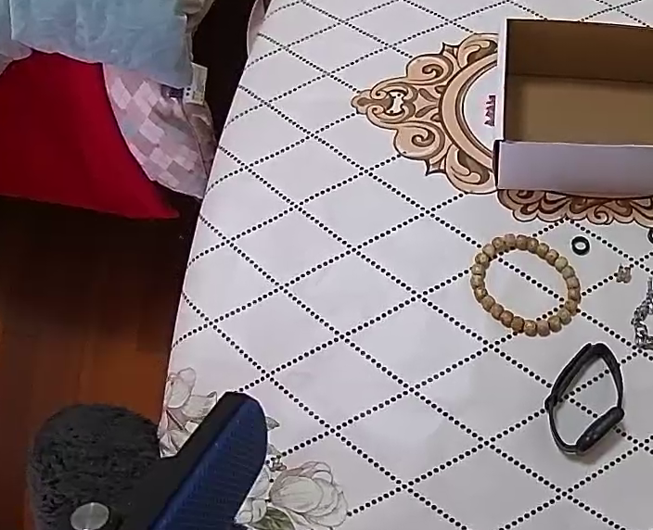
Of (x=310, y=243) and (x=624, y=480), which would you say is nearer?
(x=624, y=480)

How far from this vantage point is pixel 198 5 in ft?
2.151

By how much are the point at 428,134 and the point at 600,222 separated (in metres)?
0.159

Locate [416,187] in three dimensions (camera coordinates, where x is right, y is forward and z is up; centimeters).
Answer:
(7.1, 44.3, 6.1)

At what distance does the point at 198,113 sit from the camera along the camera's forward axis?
65.0cm

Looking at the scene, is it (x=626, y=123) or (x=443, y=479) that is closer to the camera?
(x=443, y=479)

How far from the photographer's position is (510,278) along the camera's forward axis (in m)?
0.397

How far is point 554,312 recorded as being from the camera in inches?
14.93

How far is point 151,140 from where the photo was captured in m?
0.653

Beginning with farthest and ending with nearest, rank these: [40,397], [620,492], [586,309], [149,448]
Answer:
[40,397]
[149,448]
[586,309]
[620,492]

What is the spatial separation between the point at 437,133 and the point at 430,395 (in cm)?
21.4

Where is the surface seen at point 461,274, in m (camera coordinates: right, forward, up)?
(0.098, 0.408, -0.007)

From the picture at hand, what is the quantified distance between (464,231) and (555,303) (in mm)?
88

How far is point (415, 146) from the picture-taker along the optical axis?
45.7 cm

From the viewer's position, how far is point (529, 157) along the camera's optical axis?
374 mm

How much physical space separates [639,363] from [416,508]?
0.609 feet

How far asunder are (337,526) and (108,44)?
1.600 feet

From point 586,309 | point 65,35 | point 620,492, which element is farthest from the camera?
point 65,35

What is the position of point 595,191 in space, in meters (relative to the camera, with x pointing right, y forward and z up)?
(0.204, 0.397, 0.056)

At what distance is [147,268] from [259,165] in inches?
24.12

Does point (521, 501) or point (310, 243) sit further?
point (310, 243)

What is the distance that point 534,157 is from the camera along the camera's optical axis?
0.373 metres

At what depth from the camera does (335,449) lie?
0.386 m
